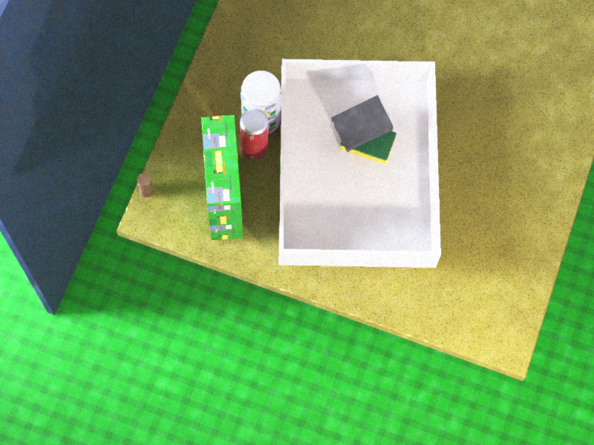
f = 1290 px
Looking at the box seen at (362,123) and pixel (229,357), the one further back is pixel (229,357).
Looking at pixel (283,129) and pixel (270,294), the one further back is pixel (270,294).
Looking at pixel (338,133) and pixel (286,301), the one further back is pixel (286,301).
